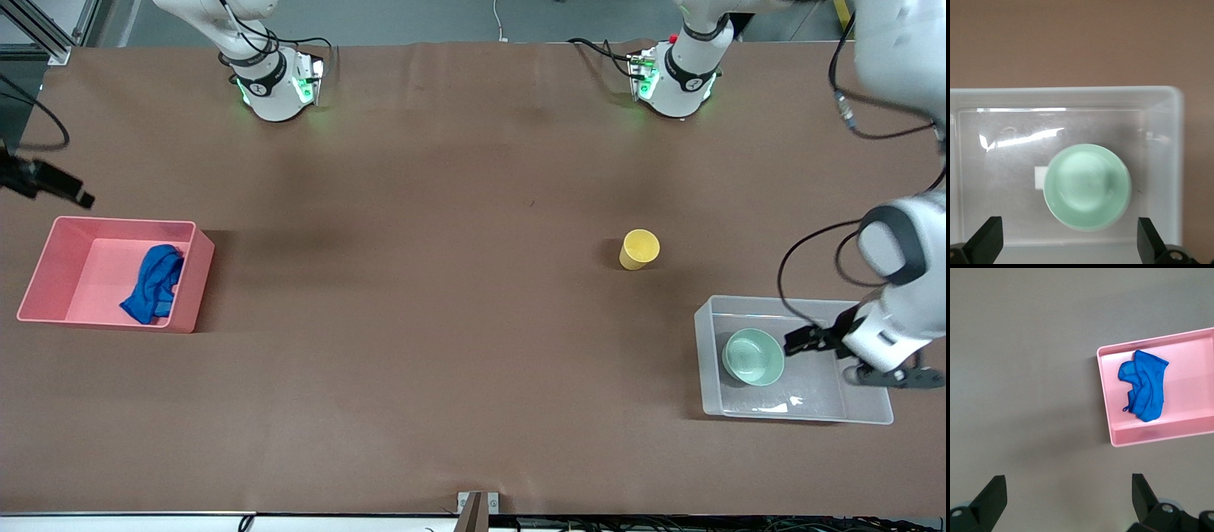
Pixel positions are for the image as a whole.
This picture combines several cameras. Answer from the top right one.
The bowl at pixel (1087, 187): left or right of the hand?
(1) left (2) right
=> (2) right
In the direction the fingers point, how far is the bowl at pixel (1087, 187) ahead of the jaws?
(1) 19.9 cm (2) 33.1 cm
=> (1) 19.9 cm
